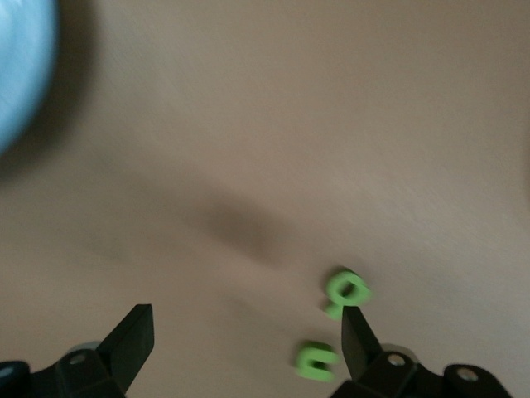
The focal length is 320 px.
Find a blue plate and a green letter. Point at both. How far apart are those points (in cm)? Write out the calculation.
Blue plate: at (28, 21), depth ≈ 16.9 cm
Green letter: at (315, 356), depth ≈ 21.7 cm
Offset in the image plane ≈ 25.5 cm
Depth offset = 21.7 - 16.9 = 4.8 cm
Distance = sqrt(offset in the image plane^2 + depth offset^2) = sqrt(25.5^2 + 4.8^2) = 25.9 cm
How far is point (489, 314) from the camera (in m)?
0.226
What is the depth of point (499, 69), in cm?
19.8
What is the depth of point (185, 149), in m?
0.196
